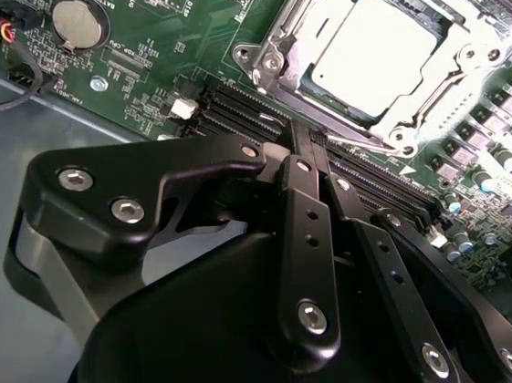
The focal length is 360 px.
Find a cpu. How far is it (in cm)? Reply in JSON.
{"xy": [376, 41], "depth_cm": 14.7}
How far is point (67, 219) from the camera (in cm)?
6.6
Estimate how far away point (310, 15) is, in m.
0.14
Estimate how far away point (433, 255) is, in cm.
10.7
